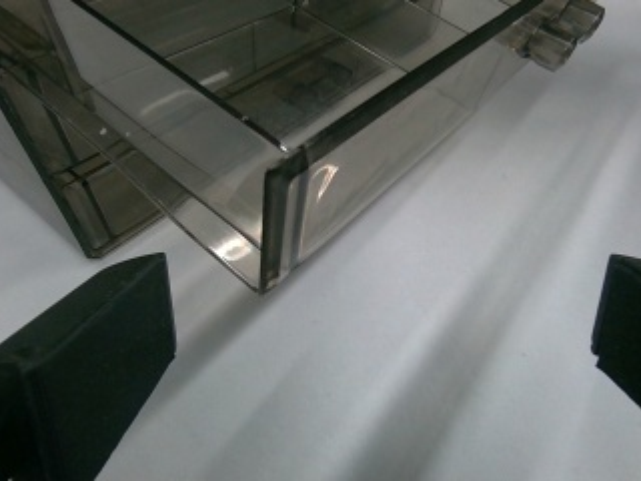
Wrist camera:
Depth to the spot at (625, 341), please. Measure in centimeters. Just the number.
7.1
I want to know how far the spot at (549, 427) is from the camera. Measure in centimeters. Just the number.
13.2
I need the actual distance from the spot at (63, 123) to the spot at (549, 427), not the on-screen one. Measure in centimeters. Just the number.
16.9
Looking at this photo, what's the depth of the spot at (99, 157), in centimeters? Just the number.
13.7
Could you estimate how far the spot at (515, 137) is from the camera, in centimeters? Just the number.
22.3
